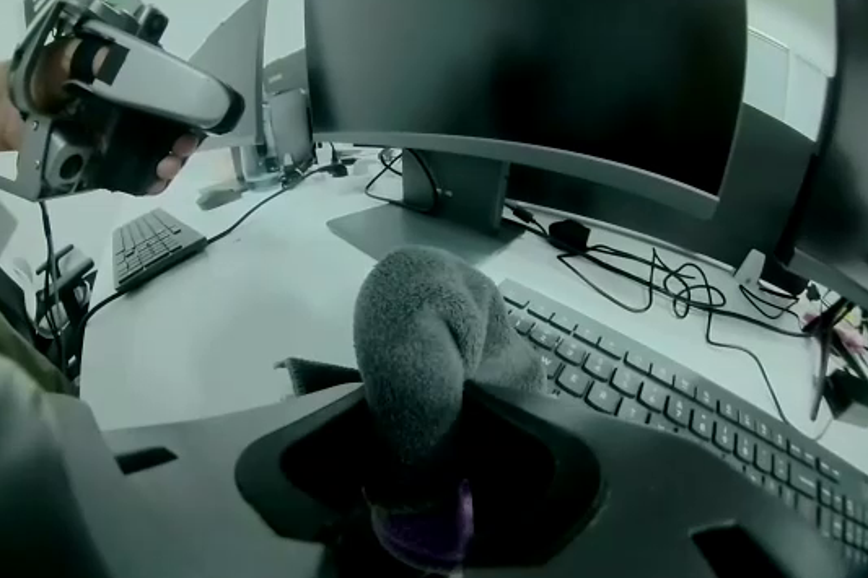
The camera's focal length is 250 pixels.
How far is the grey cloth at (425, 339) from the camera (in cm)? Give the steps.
Physical size ≈ 6.5 cm
Edge pixels: (379, 262), (461, 399)
Size in the image = √((461 - 379)² + (399 - 262)²) = 160 px
Depth = focal length · physical size / size in the image = 250 · 6.5 / 160 = 10.2 cm
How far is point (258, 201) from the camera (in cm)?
47.4
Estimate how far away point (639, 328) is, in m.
0.17
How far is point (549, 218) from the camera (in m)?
0.38
